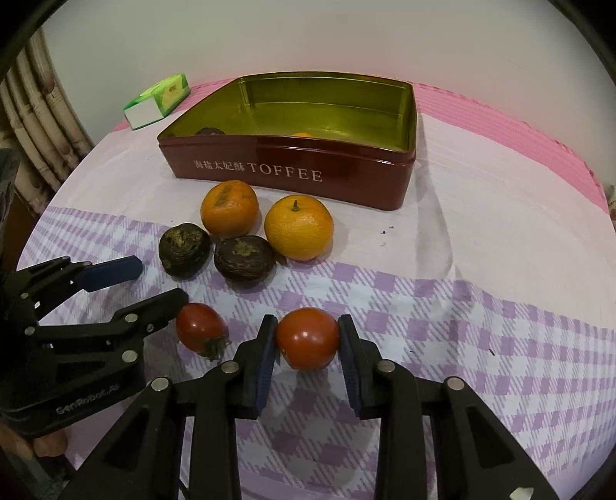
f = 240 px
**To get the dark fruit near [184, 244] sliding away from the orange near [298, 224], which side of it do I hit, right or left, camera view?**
right

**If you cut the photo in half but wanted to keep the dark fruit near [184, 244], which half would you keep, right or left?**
left

